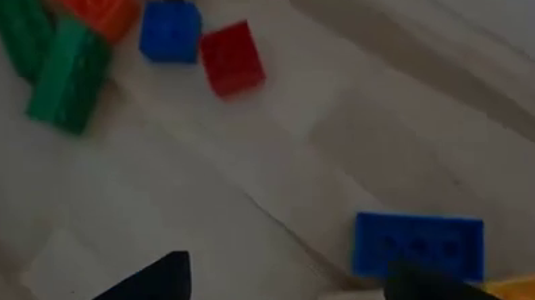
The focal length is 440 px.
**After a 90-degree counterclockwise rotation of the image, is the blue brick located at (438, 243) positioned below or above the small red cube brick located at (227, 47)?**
above

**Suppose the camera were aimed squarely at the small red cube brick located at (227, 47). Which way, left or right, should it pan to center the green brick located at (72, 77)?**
left

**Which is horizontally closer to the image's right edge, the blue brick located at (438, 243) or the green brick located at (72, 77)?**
the blue brick

